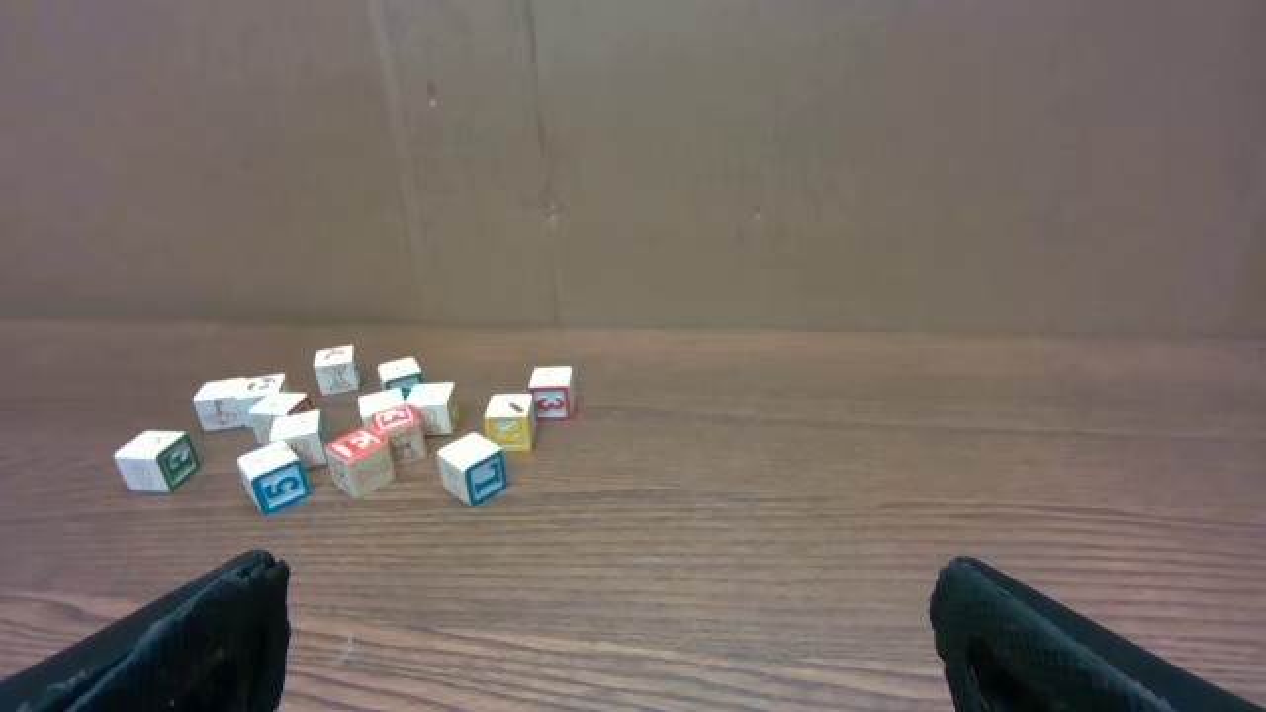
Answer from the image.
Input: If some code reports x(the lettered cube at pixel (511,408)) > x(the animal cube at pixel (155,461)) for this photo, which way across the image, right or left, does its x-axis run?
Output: right
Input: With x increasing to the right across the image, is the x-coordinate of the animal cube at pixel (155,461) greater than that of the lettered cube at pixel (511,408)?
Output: no
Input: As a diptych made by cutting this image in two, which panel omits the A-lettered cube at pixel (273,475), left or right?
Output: right
